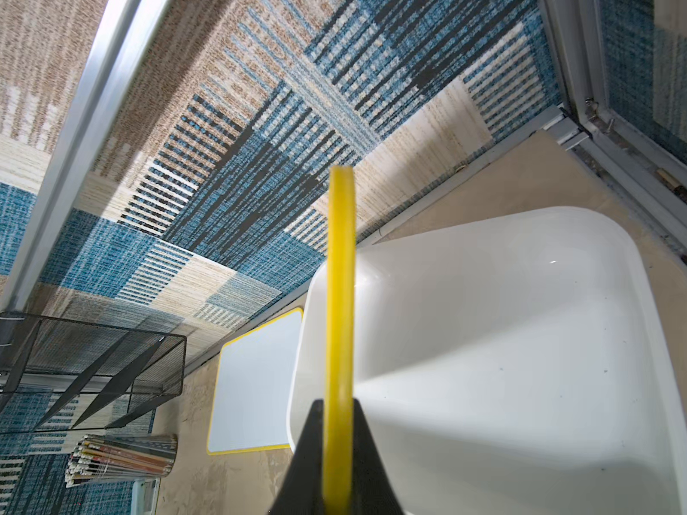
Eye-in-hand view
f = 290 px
range to point (514, 70) (cm): 34.2
camera distance difference point (60, 423) vs point (484, 153) (cm): 32.6
point (77, 173) depth from viewpoint (cm): 29.6
